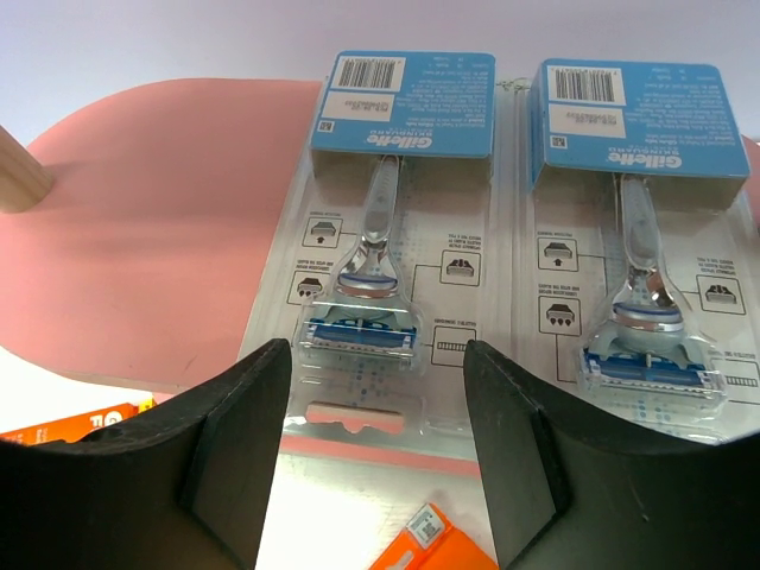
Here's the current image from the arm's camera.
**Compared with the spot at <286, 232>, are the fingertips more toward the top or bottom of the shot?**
bottom

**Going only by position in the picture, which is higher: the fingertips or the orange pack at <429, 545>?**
the fingertips

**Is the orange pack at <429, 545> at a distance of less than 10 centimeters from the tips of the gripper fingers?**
no

